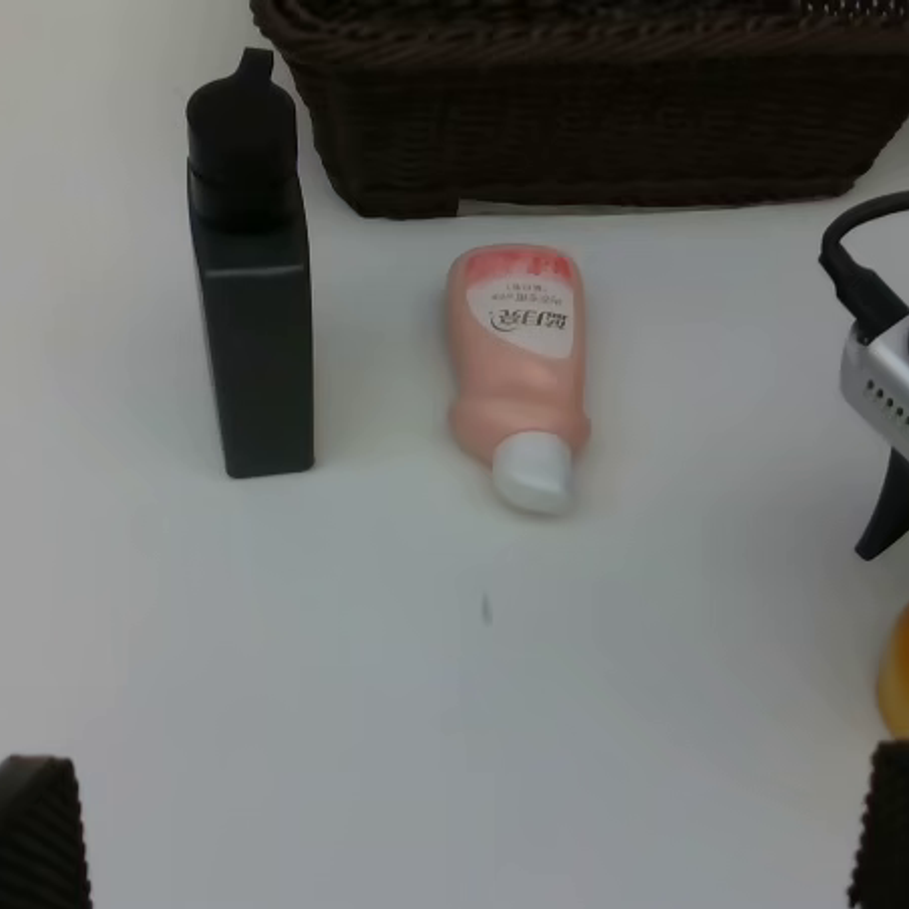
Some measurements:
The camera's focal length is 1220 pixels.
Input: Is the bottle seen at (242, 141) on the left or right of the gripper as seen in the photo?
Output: left
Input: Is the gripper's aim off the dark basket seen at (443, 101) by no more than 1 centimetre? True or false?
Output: false
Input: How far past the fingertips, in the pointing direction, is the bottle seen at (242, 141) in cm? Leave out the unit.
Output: 26.1
